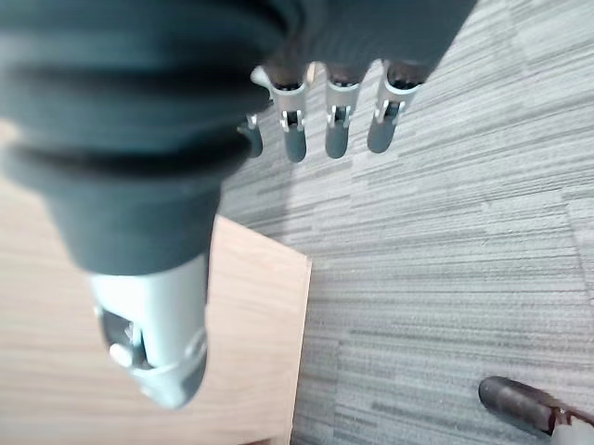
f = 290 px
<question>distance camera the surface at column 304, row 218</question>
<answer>799 millimetres.</answer>
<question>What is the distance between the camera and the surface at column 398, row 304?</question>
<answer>559 millimetres.</answer>
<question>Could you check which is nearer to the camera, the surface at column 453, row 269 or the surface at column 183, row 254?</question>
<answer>The surface at column 183, row 254.</answer>
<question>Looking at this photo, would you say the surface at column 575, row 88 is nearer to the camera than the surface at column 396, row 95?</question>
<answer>No.</answer>
